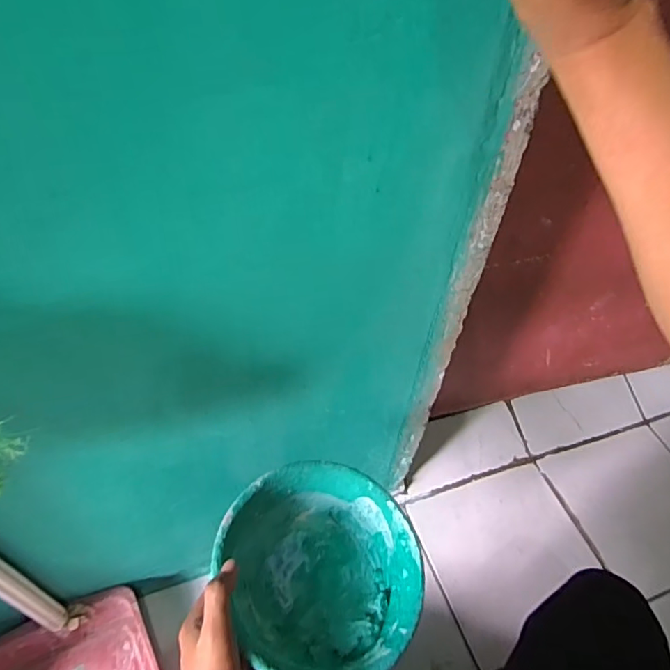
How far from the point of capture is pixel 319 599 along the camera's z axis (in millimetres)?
547

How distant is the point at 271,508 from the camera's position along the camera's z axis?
580 millimetres

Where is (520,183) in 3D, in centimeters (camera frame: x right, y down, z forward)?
(25.4, -20.7, 70.3)

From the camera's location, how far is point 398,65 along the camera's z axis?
1.159 ft

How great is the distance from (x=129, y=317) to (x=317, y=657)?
35.9 cm

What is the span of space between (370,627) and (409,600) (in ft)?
0.150

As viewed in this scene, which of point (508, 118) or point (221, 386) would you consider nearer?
point (508, 118)

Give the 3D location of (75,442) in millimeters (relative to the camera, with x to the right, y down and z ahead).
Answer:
(-264, 109, 537)

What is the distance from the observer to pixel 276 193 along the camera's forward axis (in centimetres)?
39.2

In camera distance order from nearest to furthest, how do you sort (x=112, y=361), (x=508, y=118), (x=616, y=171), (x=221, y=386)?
(x=616, y=171)
(x=508, y=118)
(x=112, y=361)
(x=221, y=386)

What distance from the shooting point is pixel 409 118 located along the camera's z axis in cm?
38.6

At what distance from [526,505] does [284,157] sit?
0.935 m

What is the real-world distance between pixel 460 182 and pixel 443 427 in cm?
72.8

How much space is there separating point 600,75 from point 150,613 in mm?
1009

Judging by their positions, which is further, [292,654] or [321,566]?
[321,566]

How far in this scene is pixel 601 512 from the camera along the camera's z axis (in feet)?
3.412

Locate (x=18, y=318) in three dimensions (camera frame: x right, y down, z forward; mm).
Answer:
(-246, -13, 409)

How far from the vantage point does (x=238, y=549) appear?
1.784ft

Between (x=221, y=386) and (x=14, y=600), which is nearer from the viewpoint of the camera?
(x=221, y=386)

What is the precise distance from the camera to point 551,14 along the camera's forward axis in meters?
0.273

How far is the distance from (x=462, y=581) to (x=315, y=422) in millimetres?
498

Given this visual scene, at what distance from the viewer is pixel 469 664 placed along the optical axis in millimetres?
878

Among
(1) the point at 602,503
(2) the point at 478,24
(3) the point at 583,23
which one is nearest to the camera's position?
(3) the point at 583,23
